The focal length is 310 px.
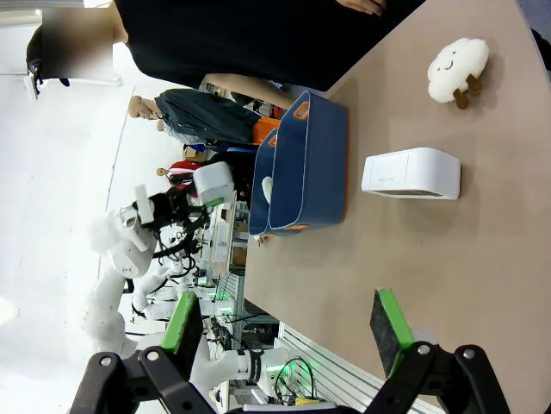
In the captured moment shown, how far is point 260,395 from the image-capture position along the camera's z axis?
1.15m

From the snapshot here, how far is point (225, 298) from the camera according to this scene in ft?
8.16

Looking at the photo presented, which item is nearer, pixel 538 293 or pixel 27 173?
pixel 538 293

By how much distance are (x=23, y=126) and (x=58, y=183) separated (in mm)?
1286

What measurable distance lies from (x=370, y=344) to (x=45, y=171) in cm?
549.6

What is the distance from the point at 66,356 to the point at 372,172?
5.65 m

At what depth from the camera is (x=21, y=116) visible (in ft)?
12.82

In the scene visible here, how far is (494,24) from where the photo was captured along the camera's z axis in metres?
0.27

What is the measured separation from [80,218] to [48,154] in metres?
1.25

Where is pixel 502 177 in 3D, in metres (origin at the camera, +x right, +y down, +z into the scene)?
(0.246, -0.039, 0.274)

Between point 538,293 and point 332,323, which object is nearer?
point 538,293

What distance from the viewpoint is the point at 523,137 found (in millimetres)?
246

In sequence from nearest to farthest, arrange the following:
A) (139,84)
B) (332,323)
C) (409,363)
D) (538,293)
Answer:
(409,363) → (538,293) → (332,323) → (139,84)

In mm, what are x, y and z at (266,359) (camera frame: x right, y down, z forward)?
(-36, 549, 1087)

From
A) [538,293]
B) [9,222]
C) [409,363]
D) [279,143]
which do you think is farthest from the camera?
[9,222]

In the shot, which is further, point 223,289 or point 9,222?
point 9,222

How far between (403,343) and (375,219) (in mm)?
417

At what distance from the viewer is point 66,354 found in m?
3.98

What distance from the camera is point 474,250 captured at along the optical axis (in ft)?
0.99

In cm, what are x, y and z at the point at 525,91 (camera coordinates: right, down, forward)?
(27.0, -13.1, 23.9)

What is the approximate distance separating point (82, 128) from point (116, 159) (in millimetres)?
852

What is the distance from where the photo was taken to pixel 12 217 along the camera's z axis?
3.78m

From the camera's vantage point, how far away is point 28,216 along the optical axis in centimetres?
394.3
